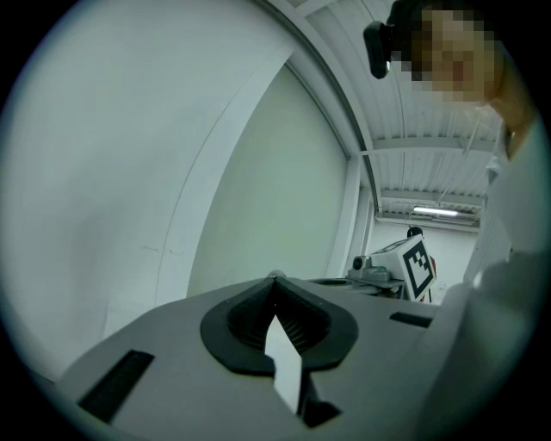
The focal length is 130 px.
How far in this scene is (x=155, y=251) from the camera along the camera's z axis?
271 mm

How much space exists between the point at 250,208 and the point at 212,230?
0.211 metres

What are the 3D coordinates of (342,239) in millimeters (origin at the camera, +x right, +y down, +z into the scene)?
(834, 258, 1481)

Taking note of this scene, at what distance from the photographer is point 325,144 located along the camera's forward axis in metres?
1.179

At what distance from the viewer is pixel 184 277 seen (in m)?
0.327

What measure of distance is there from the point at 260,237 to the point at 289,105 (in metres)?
0.956

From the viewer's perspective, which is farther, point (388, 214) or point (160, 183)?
point (388, 214)

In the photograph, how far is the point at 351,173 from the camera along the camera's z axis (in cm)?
162.4

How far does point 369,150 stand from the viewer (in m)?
1.512

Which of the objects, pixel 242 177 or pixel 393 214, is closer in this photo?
pixel 242 177

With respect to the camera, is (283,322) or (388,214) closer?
(283,322)

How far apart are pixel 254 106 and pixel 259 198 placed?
428 millimetres

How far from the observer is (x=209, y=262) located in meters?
0.510

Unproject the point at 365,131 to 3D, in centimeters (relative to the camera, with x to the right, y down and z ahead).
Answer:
(114.9, -109.7, 125.8)

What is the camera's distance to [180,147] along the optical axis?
29.0 centimetres

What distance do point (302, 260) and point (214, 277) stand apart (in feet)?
2.321

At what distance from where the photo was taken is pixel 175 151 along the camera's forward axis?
282 mm

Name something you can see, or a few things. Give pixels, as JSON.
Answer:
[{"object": "lit ceiling strip light", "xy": [434, 211]}]
